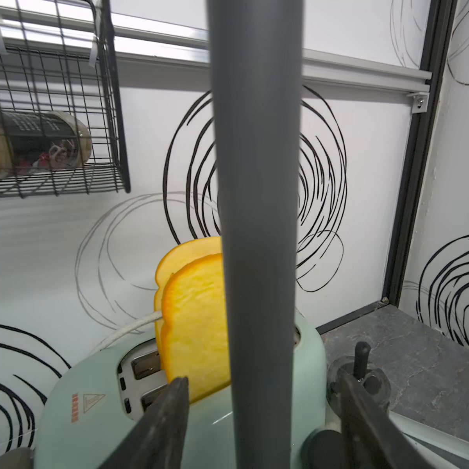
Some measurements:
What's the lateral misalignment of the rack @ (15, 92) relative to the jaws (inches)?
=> left: 8.5 in
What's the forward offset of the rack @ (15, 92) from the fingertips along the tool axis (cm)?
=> 19.6 cm
